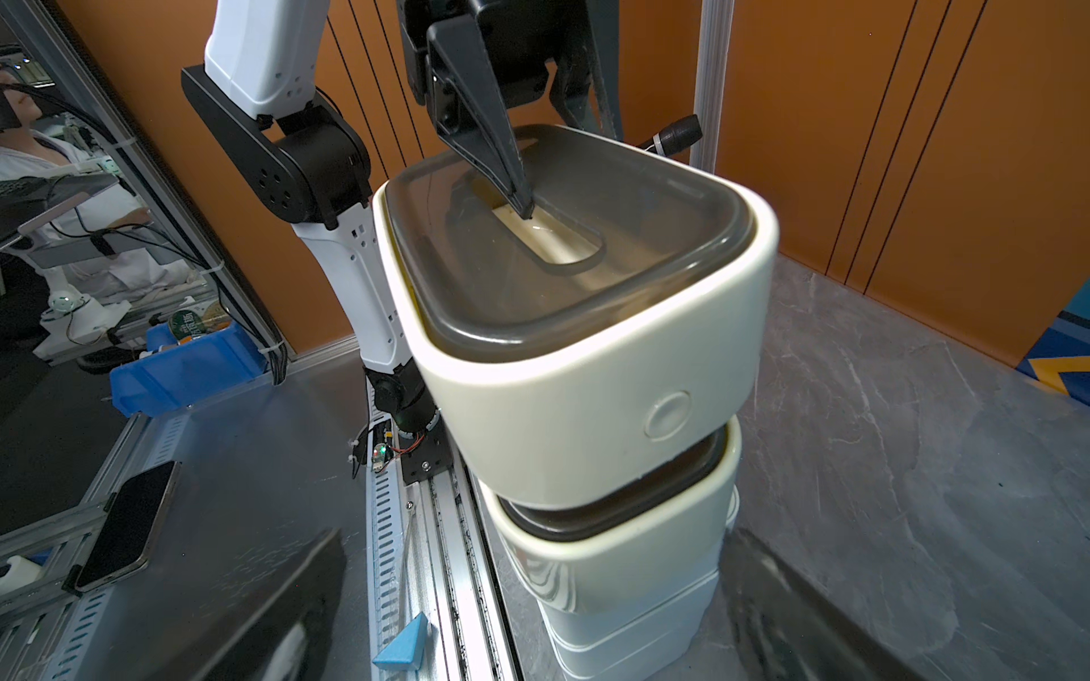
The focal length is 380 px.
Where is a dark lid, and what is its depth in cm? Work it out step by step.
Position in the image: (637, 225)
Opposite edges: (409, 282), (713, 179)
Size in pixels = √((713 − 409)² + (282 − 179)²) = 321 px
Real size ≈ 10.4 cm
Distance = focal length × real size ÷ size in pixels = 380 × 10.4 ÷ 321 = 12.3 cm
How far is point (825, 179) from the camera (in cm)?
67.8
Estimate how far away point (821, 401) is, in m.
0.518
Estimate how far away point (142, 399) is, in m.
0.701
